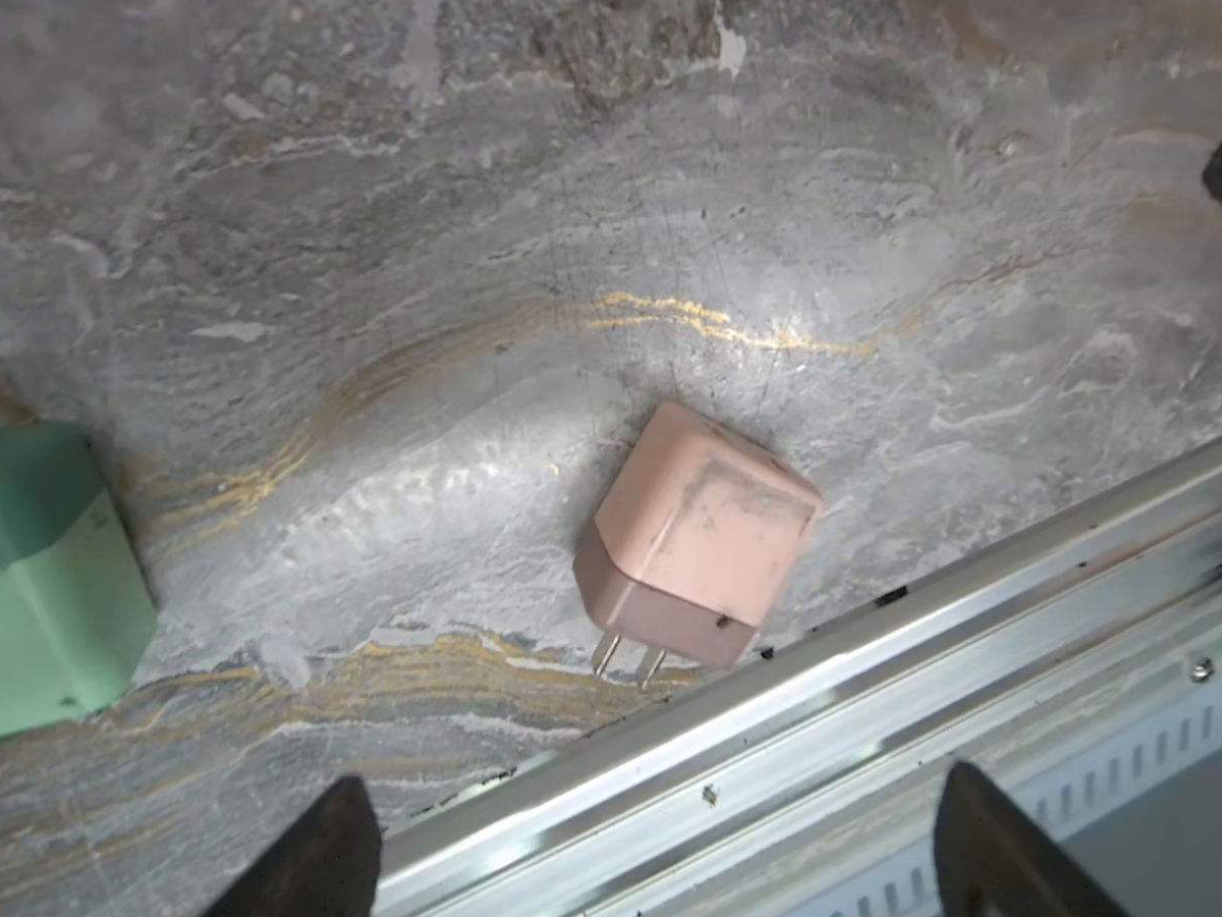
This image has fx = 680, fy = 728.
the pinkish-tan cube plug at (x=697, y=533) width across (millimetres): 44
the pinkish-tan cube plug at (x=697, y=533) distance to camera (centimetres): 14.4
